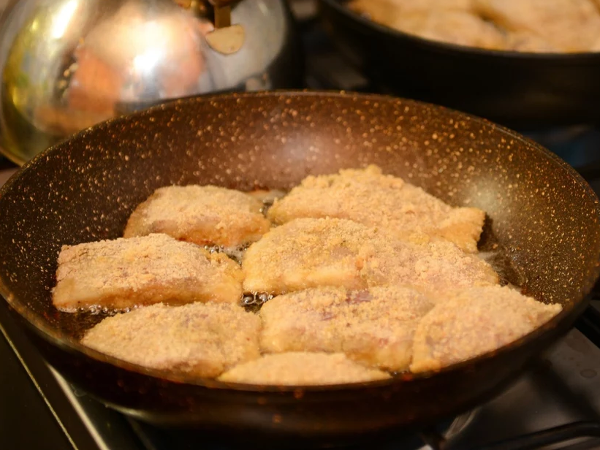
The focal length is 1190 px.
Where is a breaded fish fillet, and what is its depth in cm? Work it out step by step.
Location: (356, 261)
Edges: (246, 254), (495, 272)
Apparent size = √((495 − 246)² + (272 − 254)²) = 250 px
Physical size ≈ 12.2 cm
Distance = focal length × physical size ÷ apparent size = 1190 × 12.2 ÷ 250 = 58.1 cm
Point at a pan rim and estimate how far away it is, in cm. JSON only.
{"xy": [197, 382], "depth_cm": 44.9}
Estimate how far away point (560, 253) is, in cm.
58.0
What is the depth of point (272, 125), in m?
0.668
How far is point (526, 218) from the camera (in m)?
0.613
